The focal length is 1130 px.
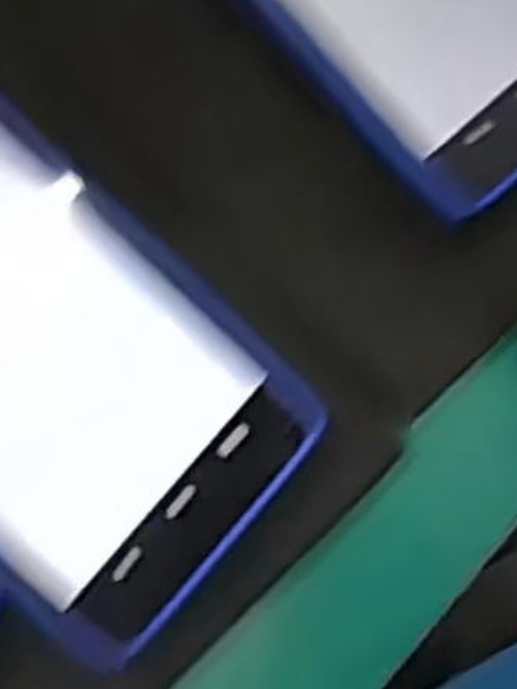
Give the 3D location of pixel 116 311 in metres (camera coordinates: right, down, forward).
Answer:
(-0.036, -0.008, 0.284)

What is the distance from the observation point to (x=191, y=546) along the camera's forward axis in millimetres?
287

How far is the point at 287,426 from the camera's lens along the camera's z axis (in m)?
0.290

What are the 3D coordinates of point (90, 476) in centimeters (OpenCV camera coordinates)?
(-4.1, 3.2, 28.3)

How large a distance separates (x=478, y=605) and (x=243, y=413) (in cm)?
26.2

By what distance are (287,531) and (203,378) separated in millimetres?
51

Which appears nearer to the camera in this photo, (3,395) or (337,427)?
(3,395)

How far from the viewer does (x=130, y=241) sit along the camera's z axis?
11.24 inches

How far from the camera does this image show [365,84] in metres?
0.297

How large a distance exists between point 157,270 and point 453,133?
0.088 m

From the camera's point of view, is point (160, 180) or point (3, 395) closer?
point (3, 395)

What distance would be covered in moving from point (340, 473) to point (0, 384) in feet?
0.308

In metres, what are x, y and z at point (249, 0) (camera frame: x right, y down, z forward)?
(-0.002, -0.092, 0.292)

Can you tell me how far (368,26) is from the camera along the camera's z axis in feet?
0.971

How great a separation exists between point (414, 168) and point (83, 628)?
0.468 ft

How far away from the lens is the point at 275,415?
0.290 m

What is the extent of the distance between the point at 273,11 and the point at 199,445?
0.115 metres

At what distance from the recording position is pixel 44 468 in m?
0.281

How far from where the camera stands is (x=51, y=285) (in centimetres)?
28.1

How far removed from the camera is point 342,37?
29.5 cm

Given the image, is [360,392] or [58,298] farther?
[360,392]
